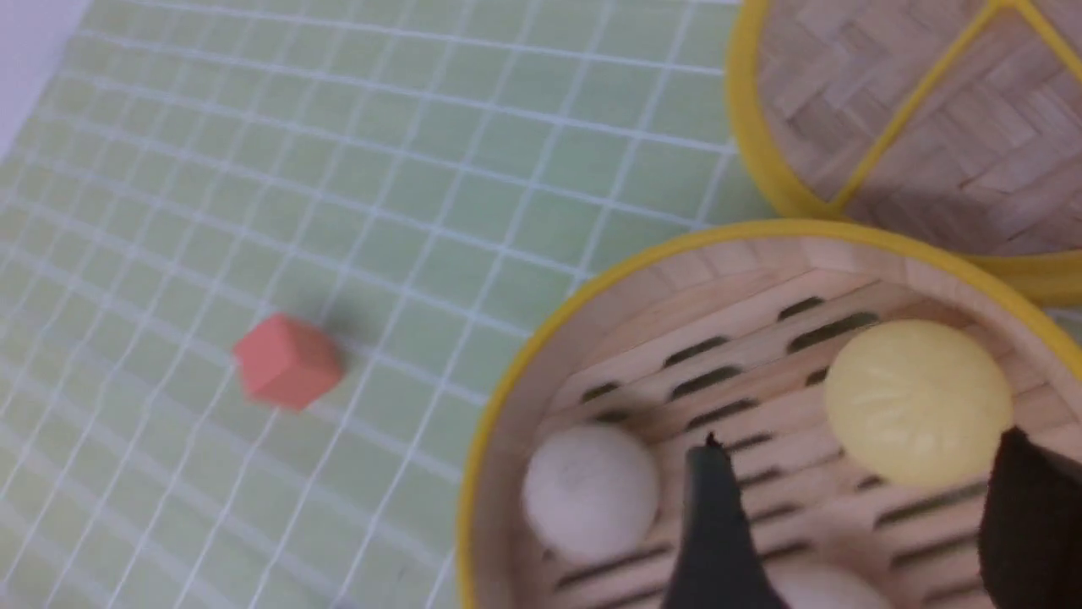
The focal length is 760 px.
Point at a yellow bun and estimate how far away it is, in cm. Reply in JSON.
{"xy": [915, 387], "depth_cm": 24.6}
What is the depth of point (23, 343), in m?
0.570
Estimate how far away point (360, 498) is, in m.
0.396
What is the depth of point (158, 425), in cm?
47.8
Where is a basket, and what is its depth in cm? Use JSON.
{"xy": [685, 352], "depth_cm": 31.4}
